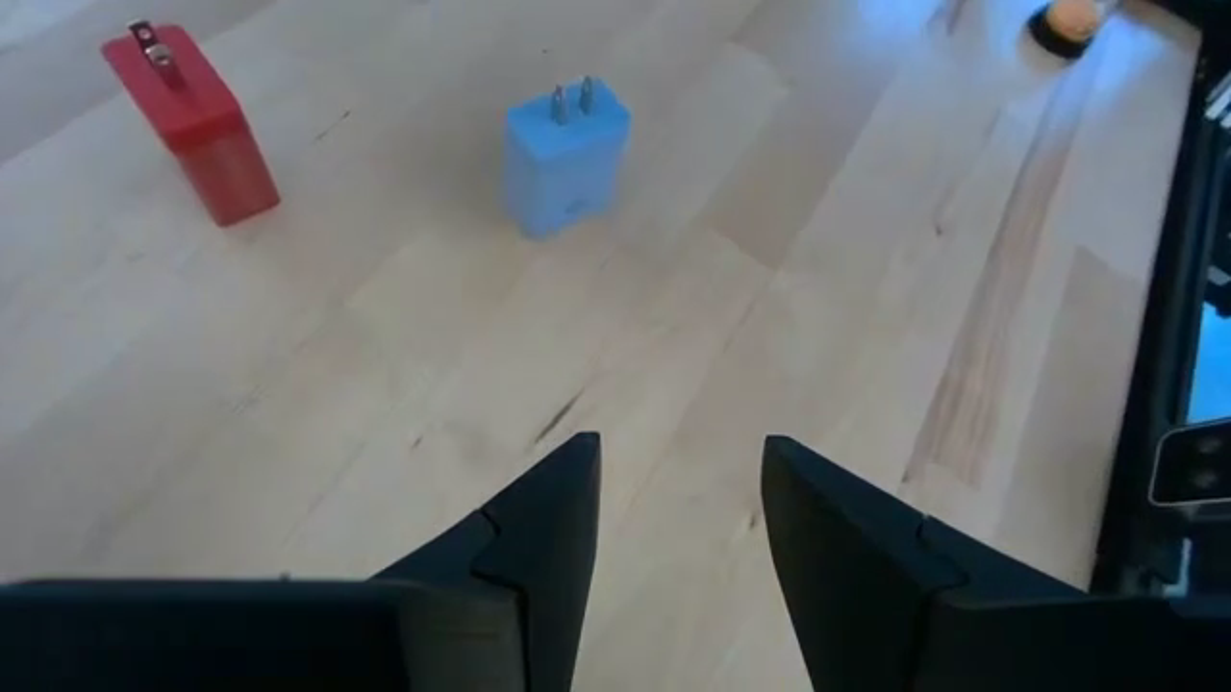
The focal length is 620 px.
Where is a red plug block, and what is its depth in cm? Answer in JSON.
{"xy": [181, 95], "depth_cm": 21.1}
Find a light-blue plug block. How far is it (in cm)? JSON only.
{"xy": [562, 156], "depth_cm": 24.0}
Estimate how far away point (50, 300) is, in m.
0.227
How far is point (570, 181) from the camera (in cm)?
25.9
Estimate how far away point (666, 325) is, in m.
0.278
